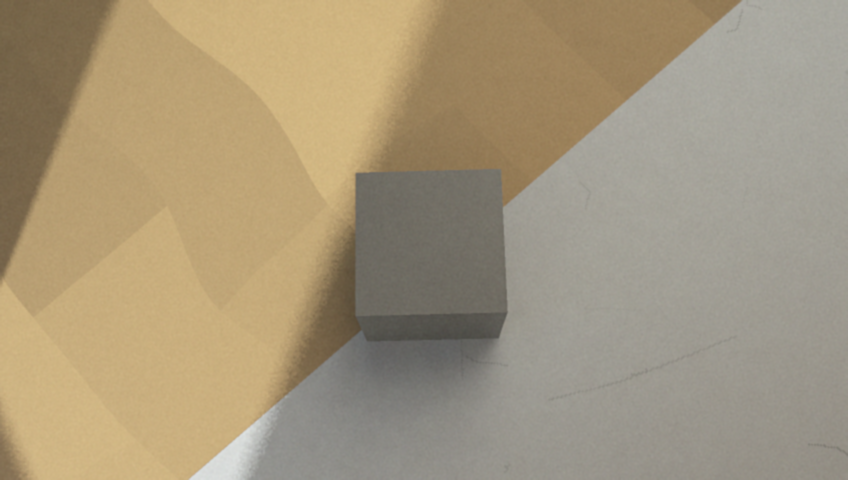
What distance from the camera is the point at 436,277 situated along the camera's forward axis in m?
0.255

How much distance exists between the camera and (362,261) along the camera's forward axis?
256mm

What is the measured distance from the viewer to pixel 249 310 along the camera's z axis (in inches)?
11.59

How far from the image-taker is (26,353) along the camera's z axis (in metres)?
0.292

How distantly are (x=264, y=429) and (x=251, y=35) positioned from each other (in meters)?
0.131

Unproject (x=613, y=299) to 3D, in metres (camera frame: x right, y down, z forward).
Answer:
(0.058, 0.018, 0.293)

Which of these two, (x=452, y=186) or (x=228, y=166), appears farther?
(x=228, y=166)

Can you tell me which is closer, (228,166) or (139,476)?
(139,476)

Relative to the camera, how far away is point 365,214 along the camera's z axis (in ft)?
0.852

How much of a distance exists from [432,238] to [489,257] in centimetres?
1.6

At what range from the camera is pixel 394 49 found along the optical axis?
318mm

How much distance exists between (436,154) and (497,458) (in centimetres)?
9.7

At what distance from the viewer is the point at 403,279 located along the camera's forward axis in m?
0.255

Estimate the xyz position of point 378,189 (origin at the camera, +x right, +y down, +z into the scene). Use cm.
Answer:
(-1.3, -1.4, 26.2)

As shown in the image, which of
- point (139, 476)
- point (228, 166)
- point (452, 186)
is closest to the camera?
point (452, 186)

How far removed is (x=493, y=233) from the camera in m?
0.258

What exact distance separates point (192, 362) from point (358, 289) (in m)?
0.069

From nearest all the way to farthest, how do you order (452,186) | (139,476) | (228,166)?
1. (452,186)
2. (139,476)
3. (228,166)

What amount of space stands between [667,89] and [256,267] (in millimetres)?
145

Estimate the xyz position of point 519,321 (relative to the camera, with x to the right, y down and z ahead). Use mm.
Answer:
(29, 25, 292)

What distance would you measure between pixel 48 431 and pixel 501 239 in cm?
14.8

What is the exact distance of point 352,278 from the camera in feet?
0.973

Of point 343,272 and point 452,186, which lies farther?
point 343,272
